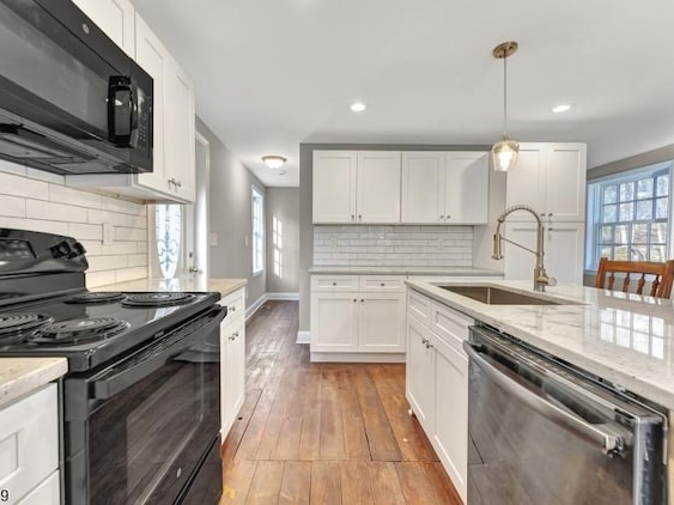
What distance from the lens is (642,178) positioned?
171 inches

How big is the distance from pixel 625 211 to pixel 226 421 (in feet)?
18.4

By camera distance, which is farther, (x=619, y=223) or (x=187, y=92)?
(x=619, y=223)

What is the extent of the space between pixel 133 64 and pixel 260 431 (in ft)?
6.52

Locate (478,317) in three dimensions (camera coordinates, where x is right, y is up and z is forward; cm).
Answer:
(50, -23, 115)

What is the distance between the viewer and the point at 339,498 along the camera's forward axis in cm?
146

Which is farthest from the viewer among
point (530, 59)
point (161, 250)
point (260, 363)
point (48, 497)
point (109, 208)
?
point (260, 363)

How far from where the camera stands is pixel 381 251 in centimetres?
380

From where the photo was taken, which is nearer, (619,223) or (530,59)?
(530,59)

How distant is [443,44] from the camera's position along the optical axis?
1.92 m

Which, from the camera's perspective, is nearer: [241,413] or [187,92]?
[187,92]

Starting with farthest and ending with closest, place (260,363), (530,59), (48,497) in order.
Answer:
1. (260,363)
2. (530,59)
3. (48,497)

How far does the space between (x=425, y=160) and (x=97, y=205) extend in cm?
296

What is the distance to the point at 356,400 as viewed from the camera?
2.40 m

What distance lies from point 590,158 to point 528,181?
6.71 ft

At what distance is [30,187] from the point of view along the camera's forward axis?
1.19 meters

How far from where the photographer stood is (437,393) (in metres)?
1.63

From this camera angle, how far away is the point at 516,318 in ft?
3.38

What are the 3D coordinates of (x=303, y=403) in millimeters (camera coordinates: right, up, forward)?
(-245, -1089, 2318)

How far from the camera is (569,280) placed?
325 centimetres

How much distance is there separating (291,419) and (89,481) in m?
1.62

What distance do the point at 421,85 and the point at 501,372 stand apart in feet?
7.07

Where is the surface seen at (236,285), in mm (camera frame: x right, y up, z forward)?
(-574, -186, 1819)
